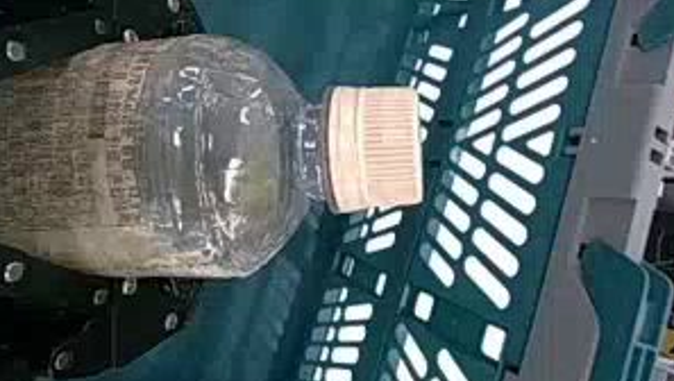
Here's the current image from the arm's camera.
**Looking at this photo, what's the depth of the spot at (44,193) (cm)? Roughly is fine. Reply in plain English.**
Measured from the camera, the spot at (44,193) is 13 cm away.

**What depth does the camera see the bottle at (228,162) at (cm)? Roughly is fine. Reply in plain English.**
From the viewpoint of this photo, the bottle at (228,162) is 13 cm away.

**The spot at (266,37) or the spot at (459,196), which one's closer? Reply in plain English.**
Comparing the spot at (459,196) and the spot at (266,37), the smaller distance from the camera belongs to the spot at (459,196).

